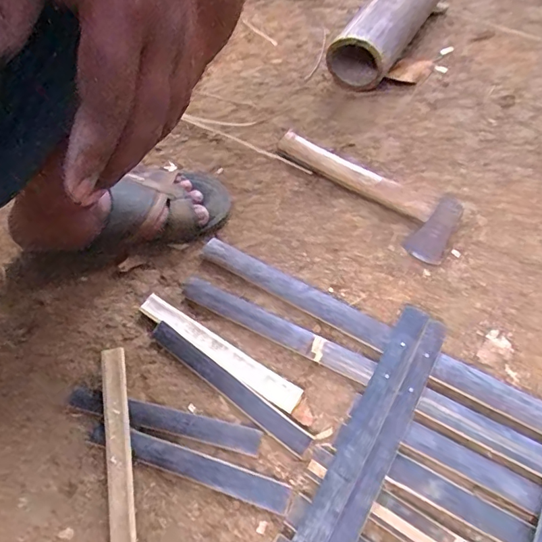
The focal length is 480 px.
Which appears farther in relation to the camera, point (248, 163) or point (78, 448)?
point (248, 163)

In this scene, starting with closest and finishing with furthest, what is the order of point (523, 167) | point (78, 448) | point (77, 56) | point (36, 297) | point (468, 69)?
1. point (77, 56)
2. point (78, 448)
3. point (36, 297)
4. point (523, 167)
5. point (468, 69)

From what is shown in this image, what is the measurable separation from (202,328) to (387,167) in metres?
0.350

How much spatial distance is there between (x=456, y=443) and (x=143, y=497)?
1.032ft

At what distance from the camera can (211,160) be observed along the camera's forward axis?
2.332ft

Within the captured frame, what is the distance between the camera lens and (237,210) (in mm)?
657

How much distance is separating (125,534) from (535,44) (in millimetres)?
931

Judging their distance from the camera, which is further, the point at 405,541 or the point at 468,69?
the point at 468,69

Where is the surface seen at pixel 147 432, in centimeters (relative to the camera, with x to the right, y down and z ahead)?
(-12.9, 16.8, 50.8)

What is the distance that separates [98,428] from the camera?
510mm

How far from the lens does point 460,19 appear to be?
84.9 centimetres

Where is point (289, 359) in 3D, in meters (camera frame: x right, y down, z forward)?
(0.021, 0.099, 0.546)

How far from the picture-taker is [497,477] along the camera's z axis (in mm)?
469

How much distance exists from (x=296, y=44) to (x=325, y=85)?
13.1 cm

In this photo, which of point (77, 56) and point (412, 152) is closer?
point (77, 56)

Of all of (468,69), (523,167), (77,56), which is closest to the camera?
(77,56)

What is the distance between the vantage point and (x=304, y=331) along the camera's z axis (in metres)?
0.549

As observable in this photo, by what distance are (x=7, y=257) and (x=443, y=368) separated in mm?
564

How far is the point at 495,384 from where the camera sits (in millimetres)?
511

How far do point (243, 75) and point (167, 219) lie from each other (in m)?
0.326

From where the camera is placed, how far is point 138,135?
0.213 m

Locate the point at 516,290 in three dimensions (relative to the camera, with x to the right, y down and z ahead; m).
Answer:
(0.295, 0.023, 0.580)

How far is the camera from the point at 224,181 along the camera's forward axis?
68.3 centimetres
